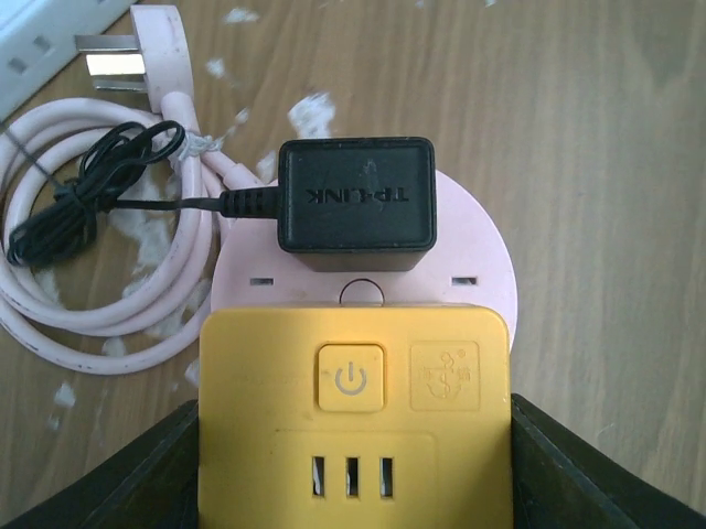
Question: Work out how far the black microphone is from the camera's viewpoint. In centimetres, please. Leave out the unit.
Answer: not in view

Question: Find the yellow cube socket and give the pixel.
Answer: x=356, y=419

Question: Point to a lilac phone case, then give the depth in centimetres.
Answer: not visible

